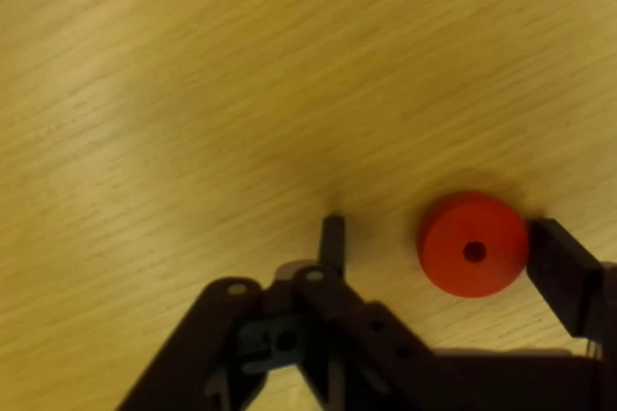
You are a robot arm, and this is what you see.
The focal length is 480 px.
To grasp the orange-red disc at (472, 228), what opening width is needed? Roughly is fine.
Answer: around 37mm
Find the depth of the table at (127, 102). Roughly is fine.
Answer: around 151mm
How far from the camera would you say the orange-red disc at (472, 228) is? Roughly is fine.
Answer: around 155mm
